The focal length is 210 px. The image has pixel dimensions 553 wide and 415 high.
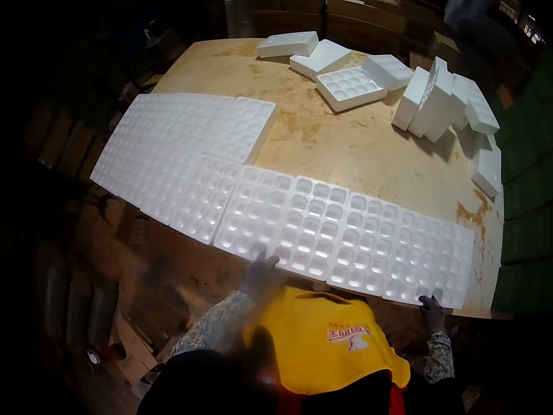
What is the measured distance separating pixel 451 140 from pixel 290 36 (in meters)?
0.971

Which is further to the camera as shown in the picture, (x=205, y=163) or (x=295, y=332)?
(x=205, y=163)

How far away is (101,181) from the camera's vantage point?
2.687 ft

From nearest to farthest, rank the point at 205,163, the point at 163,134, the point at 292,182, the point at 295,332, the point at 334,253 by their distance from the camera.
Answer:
the point at 295,332, the point at 334,253, the point at 292,182, the point at 205,163, the point at 163,134

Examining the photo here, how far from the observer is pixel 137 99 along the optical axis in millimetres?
974

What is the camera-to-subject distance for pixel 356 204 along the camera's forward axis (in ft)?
2.159

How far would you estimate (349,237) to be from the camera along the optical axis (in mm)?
665

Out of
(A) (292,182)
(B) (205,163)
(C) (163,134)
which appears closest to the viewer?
(A) (292,182)

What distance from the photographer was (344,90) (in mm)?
768

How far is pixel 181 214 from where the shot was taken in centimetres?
71.0

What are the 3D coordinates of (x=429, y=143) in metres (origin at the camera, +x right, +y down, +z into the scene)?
(0.684, -0.278, 0.733)

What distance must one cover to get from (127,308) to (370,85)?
2233 mm

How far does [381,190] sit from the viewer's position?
702mm

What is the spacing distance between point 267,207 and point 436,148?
2.598 feet

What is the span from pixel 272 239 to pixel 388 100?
81.5cm

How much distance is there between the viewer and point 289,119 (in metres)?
0.833

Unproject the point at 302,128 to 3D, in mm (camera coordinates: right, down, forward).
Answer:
(107, -314, 811)

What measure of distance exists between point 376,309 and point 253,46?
1.898 metres

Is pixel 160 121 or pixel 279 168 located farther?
pixel 160 121

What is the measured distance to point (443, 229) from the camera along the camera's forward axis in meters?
0.570

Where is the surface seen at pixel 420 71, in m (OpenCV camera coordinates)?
(0.655, -0.602, 0.637)

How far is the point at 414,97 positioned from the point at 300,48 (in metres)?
0.596

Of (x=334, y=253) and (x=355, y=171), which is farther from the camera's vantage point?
(x=355, y=171)
